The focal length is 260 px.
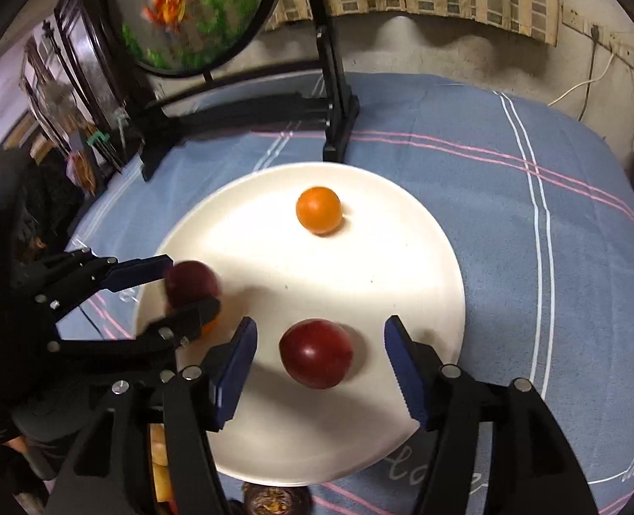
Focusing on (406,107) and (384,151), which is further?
(406,107)

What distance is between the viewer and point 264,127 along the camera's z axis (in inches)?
13.63

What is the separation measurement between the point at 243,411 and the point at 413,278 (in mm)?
152

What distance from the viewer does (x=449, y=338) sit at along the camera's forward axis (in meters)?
0.131

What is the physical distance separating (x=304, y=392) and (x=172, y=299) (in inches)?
4.06

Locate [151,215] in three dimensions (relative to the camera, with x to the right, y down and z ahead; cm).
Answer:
(-22.8, -5.7, 30.2)

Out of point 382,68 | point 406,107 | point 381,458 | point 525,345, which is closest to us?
point 381,458

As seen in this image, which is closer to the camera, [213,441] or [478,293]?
[213,441]

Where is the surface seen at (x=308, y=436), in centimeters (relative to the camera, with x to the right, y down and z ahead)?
(-0.6, 11.2, 13.5)

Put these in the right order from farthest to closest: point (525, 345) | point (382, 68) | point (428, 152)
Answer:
1. point (382, 68)
2. point (428, 152)
3. point (525, 345)

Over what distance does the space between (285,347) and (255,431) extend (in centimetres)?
7.3

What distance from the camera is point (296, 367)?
0.129 m

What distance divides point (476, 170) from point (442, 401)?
0.226 metres

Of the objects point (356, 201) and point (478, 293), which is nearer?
point (478, 293)

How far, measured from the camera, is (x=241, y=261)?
22.2 cm

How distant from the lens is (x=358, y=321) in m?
0.173

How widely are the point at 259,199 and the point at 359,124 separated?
0.166m

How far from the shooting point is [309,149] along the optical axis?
0.981ft

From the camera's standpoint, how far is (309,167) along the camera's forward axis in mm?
229

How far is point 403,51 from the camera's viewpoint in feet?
2.042

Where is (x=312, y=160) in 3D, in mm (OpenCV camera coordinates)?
(-5, -111, 285)

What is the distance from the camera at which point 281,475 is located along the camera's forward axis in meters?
0.107

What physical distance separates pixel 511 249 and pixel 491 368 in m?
0.095
